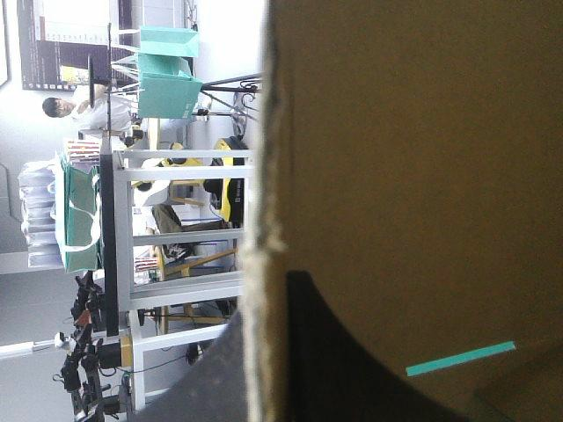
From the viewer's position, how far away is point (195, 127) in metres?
4.857

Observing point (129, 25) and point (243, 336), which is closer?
point (243, 336)

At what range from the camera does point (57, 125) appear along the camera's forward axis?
5085 mm

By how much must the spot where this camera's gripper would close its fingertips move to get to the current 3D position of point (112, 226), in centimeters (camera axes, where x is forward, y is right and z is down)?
(167.2, -68.1, 12.0)

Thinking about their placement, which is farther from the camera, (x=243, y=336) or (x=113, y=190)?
(x=113, y=190)

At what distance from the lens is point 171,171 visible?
1890 millimetres

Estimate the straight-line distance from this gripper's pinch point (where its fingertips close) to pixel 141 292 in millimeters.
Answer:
2125

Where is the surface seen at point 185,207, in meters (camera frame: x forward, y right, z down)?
(4.511, -0.963, 0.192)

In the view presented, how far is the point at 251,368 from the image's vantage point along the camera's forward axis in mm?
73

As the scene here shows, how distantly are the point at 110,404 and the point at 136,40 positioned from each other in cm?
212.6

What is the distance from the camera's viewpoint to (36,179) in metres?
2.093

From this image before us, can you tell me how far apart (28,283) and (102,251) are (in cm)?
343.0

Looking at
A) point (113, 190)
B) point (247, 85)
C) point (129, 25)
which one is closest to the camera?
point (113, 190)

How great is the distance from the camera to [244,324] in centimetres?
8.8

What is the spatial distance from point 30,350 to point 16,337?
191.1 cm

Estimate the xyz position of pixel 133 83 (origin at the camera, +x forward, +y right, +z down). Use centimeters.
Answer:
(278.4, -92.1, -67.9)

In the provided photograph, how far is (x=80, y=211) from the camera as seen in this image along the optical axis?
72.19 inches

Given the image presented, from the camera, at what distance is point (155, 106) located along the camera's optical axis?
2.777m

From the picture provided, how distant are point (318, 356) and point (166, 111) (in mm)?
2904

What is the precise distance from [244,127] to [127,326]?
1997mm

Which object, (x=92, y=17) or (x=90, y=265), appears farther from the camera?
(x=92, y=17)

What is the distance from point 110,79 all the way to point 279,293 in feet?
9.415

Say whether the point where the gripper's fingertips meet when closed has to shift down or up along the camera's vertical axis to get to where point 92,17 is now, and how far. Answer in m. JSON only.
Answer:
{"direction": "up", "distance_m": 2.056}

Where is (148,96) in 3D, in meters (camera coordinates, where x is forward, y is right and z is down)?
(2.694, -0.800, -0.576)

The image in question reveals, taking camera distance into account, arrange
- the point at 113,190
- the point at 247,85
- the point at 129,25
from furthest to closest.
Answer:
the point at 129,25, the point at 247,85, the point at 113,190

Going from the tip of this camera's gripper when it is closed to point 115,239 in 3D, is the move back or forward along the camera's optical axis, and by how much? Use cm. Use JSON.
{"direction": "forward", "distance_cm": 169.0}

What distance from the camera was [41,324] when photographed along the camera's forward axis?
394.4 cm
